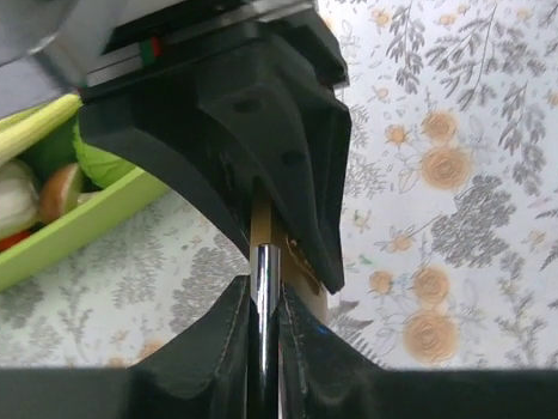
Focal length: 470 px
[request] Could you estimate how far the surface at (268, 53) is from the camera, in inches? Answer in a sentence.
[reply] From where the picture was taken, the surface at (268, 53) is about 5in away.
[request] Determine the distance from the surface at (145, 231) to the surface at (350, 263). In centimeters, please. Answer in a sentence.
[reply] The distance from the surface at (145, 231) to the surface at (350, 263) is 21cm.
